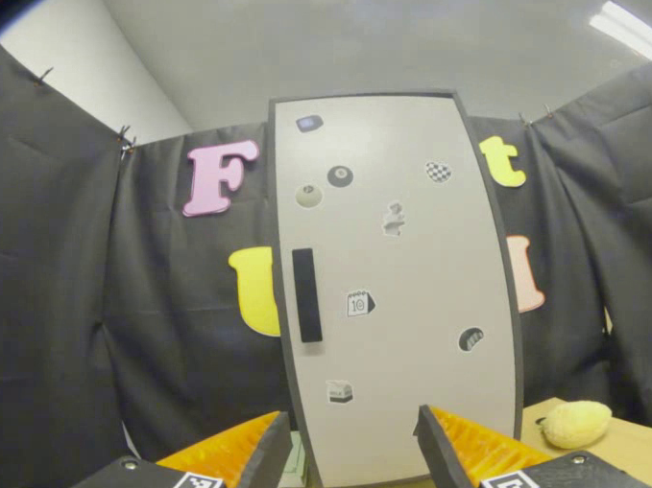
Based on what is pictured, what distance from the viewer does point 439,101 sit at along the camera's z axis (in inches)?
23.56

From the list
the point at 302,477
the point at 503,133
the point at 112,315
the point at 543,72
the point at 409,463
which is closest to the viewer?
the point at 409,463

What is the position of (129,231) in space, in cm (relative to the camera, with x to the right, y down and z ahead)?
(-80.2, -6.8, 106.3)

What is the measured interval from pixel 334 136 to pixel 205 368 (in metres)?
0.914

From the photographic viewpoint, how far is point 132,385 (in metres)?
0.875

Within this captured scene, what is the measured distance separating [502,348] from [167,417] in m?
1.135

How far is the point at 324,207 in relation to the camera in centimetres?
54.2

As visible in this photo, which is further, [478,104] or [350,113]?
[478,104]

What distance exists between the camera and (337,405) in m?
0.453

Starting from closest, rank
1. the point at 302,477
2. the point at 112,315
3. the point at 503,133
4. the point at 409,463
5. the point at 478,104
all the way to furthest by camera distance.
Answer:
the point at 409,463 < the point at 302,477 < the point at 112,315 < the point at 503,133 < the point at 478,104

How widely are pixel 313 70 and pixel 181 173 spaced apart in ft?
6.212

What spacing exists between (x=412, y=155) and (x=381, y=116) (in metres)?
0.129

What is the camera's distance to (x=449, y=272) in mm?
488

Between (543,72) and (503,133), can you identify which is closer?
(503,133)

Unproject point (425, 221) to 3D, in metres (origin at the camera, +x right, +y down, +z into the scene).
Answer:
(0.175, -0.045, 0.517)

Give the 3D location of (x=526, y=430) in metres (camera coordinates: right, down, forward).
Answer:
(0.576, 0.620, 0.590)

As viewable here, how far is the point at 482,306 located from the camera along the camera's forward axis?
46.7 centimetres

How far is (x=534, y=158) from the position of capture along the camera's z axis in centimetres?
113.3

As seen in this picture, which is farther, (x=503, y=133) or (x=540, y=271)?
(x=503, y=133)

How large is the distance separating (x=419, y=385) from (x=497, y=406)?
0.161 metres

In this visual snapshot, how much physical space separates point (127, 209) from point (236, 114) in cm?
223.8

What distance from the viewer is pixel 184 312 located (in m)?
0.983

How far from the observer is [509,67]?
2.034 meters
